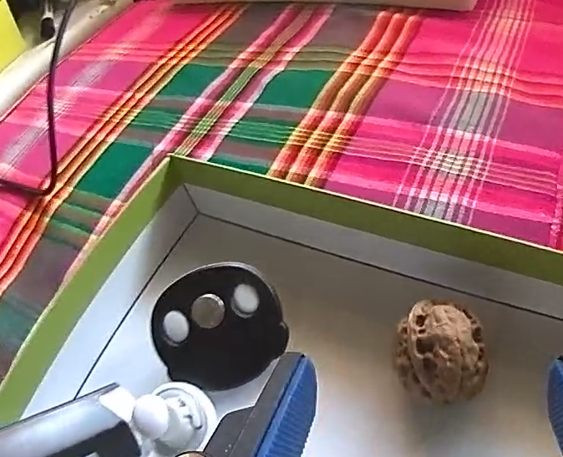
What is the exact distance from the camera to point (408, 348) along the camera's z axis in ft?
0.449

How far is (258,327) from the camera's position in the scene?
166mm

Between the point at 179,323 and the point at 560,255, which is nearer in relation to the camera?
the point at 560,255

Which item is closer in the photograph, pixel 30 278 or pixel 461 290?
pixel 461 290

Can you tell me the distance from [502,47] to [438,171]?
11.3cm

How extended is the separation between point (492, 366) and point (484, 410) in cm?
1.5

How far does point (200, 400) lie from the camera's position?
0.156 meters

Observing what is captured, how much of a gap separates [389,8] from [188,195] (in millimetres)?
195

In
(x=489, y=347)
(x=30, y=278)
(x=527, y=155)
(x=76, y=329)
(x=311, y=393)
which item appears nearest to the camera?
(x=311, y=393)

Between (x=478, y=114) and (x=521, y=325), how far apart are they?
0.114 m

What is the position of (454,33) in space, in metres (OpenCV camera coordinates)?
(0.098, -0.117, 0.279)

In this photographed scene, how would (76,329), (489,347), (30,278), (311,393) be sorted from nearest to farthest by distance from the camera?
(311,393), (489,347), (76,329), (30,278)

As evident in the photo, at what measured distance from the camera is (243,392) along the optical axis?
16.7 cm

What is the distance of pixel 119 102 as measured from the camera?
31.7cm

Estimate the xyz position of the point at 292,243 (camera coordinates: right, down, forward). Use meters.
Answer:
(0.004, 0.006, 0.201)

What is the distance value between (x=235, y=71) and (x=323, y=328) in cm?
18.7

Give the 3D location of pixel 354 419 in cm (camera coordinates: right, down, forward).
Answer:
(2.1, 6.0, 15.2)

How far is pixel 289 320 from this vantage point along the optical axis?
0.594 feet

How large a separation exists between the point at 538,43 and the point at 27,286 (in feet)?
1.006

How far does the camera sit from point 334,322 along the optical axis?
17.5 centimetres

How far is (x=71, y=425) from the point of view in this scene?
5.38 inches

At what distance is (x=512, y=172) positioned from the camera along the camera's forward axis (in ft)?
0.655

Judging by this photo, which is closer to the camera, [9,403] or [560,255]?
[560,255]
